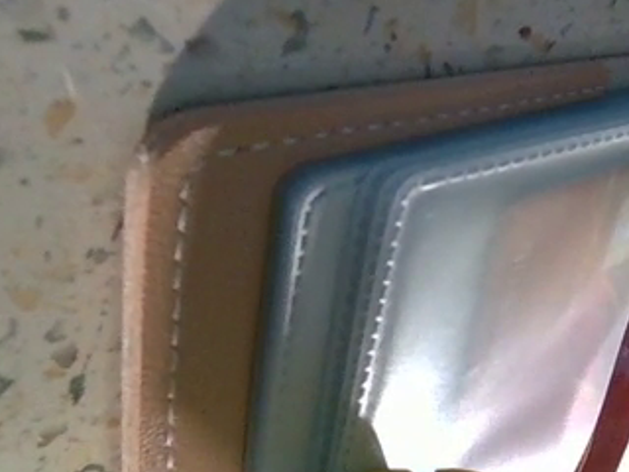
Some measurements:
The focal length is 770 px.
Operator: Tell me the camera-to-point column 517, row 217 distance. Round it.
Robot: 8 cm.
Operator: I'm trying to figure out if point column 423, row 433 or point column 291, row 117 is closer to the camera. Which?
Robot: Point column 291, row 117.
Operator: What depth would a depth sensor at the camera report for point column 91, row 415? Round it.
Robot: 7 cm.
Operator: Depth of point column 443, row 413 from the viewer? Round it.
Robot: 9 cm.
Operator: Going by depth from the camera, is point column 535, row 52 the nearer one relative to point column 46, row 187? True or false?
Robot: False.
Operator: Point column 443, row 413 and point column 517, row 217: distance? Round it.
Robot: 3 cm.
